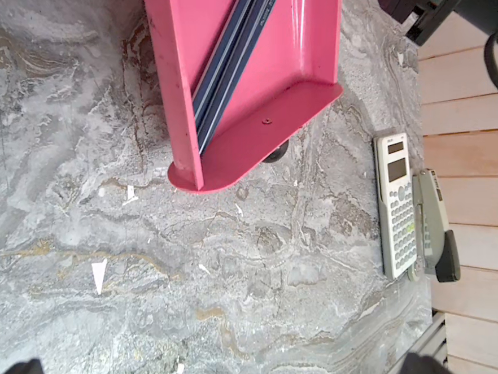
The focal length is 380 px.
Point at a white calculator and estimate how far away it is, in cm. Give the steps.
Location: (392, 146)
Edges: (391, 135), (403, 272)
Span in the image = sqrt((403 - 391)**2 + (272 - 135)**2) = 138 px
Real span ~ 17.1 cm
Depth = focal length * real span / span in the image = 380 * 17.1 / 138 = 47.1 cm
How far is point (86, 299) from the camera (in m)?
0.220
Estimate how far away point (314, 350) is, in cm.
37.6
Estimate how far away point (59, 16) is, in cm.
21.5
